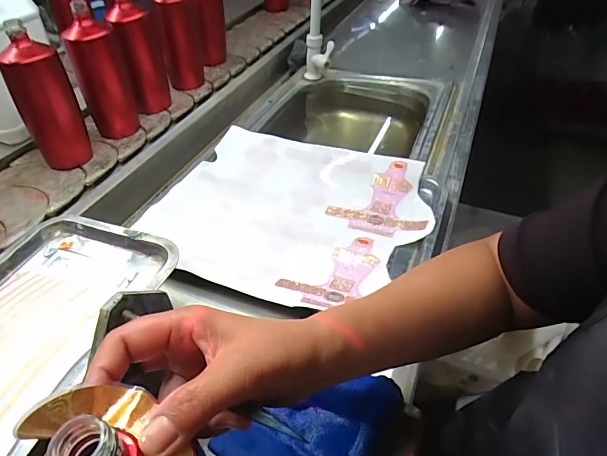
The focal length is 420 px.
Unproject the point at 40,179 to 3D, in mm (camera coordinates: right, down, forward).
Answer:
(-424, -79, 648)

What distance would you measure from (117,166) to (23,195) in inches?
5.74

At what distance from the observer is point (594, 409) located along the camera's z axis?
20.1 cm

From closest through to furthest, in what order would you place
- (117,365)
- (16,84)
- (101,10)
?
(117,365), (16,84), (101,10)

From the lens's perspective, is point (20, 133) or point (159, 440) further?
point (20, 133)

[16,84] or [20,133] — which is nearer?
[16,84]

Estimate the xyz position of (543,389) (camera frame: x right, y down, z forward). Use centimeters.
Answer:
(14.4, 9.7, 25.6)

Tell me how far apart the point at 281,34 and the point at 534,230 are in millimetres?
1064

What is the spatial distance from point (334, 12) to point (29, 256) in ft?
4.075

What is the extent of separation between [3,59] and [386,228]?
0.581 m

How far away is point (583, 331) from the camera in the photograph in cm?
24.7

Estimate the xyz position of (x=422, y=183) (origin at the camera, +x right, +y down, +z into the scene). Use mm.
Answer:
(170, -62, 616)

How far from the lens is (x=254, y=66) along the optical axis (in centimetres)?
97.9

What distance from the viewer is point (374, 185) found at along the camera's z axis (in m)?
0.621

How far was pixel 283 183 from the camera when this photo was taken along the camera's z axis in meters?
0.638

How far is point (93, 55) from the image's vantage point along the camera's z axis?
66.8cm

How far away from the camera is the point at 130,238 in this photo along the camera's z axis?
47.1 cm

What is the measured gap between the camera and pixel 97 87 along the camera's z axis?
707mm

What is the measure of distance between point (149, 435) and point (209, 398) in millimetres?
31

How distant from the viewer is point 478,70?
1.006 metres

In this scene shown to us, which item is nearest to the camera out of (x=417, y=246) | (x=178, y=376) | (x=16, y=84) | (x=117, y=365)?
(x=117, y=365)

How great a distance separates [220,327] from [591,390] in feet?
0.624

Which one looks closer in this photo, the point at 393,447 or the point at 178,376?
the point at 178,376
